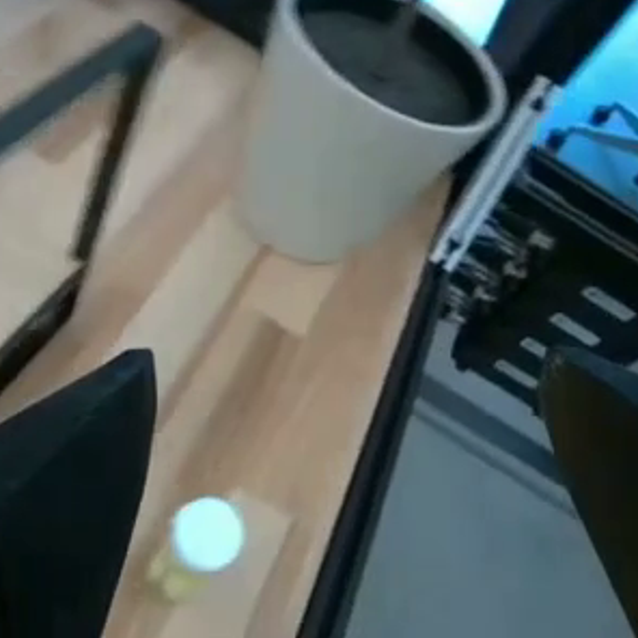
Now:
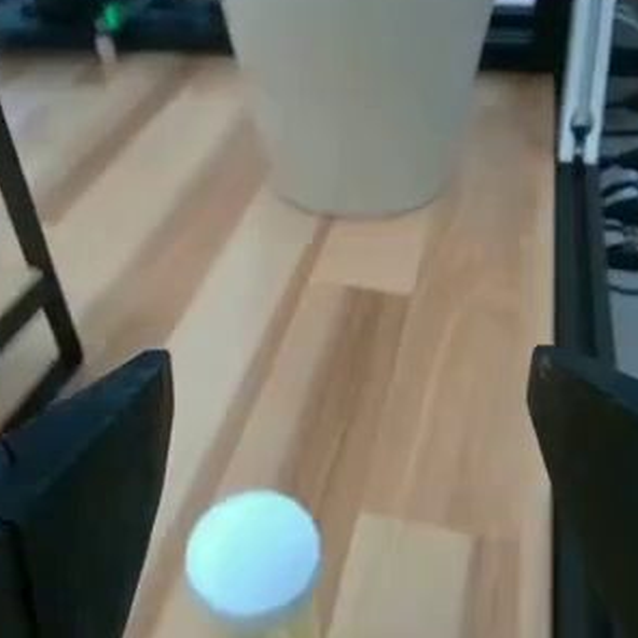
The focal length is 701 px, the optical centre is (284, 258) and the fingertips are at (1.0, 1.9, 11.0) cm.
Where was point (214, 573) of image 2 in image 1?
[194, 539]
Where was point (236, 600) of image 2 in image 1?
[203, 560]
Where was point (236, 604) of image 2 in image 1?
[203, 562]
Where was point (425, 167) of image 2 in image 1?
[341, 236]
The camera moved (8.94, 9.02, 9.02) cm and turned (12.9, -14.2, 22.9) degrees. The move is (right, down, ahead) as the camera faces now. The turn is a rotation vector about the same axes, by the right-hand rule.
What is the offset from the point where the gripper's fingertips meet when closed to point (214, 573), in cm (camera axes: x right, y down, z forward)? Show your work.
Match in image 1: (194, 539)
Lens distortion: small
With the camera's turn undone = (194, 539) rotated by (-12.9, 14.2, -22.9) degrees = (534, 727)
Parallax in x = 534 - 214 = 320 px
Pixels from centre = 534 - 284 = 250 px
Depth = (focal length * move right - pixels from centre * move ahead) / parallax = (701 * 8.94 - 250 * 9.02) / 320 = (6266.94 - 2255) / 320 = 4011.94 / 320 = 12.5 cm
Right of the camera = (x - centre x) * depth / focal length = (214 - 284) * 12.5 / 701 = -1.2 cm
Down from the camera = (y - centre y) * depth / focal length = (573 - 258) * 12.5 / 701 = 5.6 cm
Offset = (right, down, depth) - fingertips = (-1.2, 5.6, 12.5) - (1.0, 1.9, 11.0) = (-2.2, 3.7, 1.5) cm
Would closing now pinch that exact spot? no
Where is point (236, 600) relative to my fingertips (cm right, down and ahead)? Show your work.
Match in image 1: (203, 560)
Lens distortion: small
With the camera's turn undone = (203, 560) rotated by (-12.9, 14.2, -22.9) degrees = (555, 751)
Parallax in x = 555 - 236 = 319 px
Pixels from centre = 555 - 284 = 271 px
Depth = (focal length * move right - pixels from centre * move ahead) / parallax = (701 * 8.94 - 271 * 9.02) / 319 = (6266.94 - 2444.42) / 319 = 3822.52 / 319 = 12.0 cm
Right of the camera = (x - centre x) * depth / focal length = (236 - 284) * 12.0 / 701 = -0.8 cm
Down from the camera = (y - centre y) * depth / focal length = (600 - 258) * 12.0 / 701 = 5.9 cm
Offset = (right, down, depth) - fingertips = (-0.8, 5.9, 12.0) - (1.0, 1.9, 11.0) = (-1.8, 4.0, 1.0) cm
Would closing now pinch that exact spot? no
